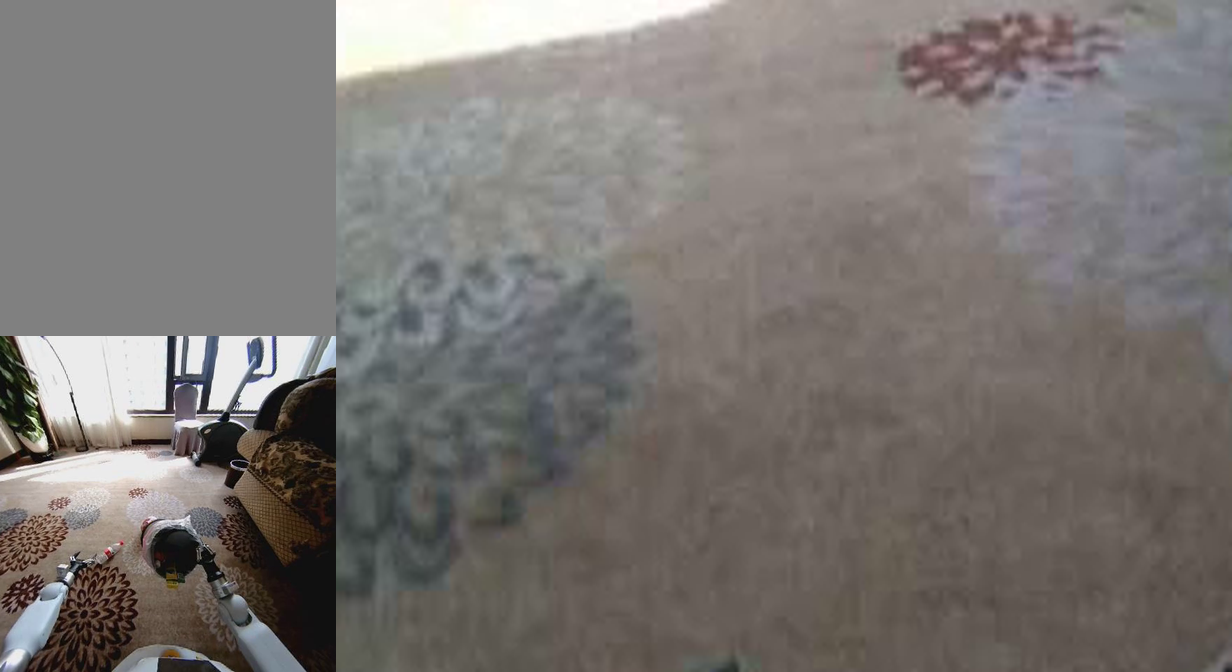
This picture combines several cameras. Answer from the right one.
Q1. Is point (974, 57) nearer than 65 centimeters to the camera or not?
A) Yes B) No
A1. B

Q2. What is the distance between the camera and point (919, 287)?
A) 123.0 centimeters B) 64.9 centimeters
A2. B

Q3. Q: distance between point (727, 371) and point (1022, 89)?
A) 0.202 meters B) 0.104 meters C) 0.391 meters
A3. C

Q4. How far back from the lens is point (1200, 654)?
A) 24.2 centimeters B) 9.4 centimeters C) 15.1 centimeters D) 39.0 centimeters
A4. D

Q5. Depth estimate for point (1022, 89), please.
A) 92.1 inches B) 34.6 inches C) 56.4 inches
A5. B

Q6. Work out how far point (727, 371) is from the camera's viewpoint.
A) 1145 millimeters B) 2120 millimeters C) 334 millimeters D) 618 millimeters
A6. D

